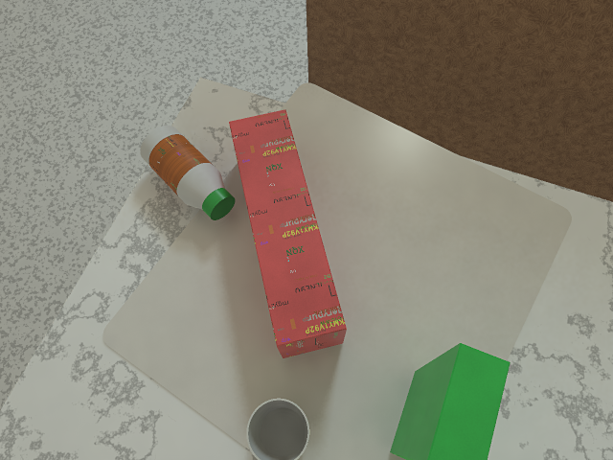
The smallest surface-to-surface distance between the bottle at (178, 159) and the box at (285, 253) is 1.2 centimetres.
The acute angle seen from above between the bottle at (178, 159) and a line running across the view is 47 deg.
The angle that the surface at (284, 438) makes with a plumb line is 90 deg.
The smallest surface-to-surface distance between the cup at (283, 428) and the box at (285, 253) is 3.6 centimetres.
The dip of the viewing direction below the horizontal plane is 67 deg.
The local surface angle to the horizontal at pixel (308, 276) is 0 deg.
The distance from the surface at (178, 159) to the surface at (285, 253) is 14.9 centimetres.
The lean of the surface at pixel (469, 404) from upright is 90 deg.
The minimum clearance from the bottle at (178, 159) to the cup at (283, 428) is 17.7 centimetres.
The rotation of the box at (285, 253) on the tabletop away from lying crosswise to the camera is 76 deg.
